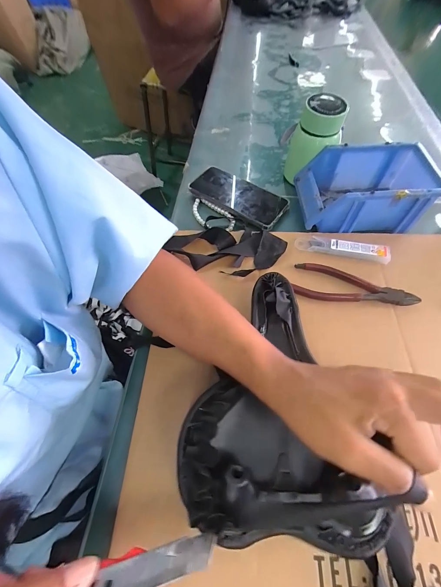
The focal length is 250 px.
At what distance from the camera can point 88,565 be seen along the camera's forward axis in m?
0.15

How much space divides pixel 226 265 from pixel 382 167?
1.046 ft

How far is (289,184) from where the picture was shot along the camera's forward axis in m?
0.47

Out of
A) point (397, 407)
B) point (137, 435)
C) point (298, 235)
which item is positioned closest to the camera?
point (397, 407)

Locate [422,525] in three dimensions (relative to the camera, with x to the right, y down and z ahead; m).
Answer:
(0.174, 0.200, 0.205)

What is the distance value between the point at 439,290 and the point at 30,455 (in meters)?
0.47

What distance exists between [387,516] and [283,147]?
59.0 centimetres

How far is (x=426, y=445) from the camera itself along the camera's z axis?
0.457 feet

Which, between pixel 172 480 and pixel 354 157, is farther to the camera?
pixel 354 157

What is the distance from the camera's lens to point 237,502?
17.2 centimetres

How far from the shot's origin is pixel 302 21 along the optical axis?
110.9 cm

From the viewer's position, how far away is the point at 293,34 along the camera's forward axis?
1177mm

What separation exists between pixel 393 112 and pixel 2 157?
1.07m

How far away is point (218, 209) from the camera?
42.0 cm

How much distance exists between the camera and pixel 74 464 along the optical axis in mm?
324

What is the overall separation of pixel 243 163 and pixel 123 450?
513mm

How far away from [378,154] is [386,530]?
1.542 ft

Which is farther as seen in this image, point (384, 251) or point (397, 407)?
point (384, 251)

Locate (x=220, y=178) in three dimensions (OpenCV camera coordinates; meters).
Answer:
(0.002, -0.203, 0.447)

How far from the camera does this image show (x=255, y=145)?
546mm

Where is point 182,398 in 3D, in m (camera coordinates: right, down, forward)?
(-0.042, 0.119, 0.276)

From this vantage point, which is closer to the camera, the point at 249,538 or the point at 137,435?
the point at 249,538

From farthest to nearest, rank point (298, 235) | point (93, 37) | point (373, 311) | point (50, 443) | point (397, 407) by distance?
1. point (93, 37)
2. point (298, 235)
3. point (373, 311)
4. point (50, 443)
5. point (397, 407)
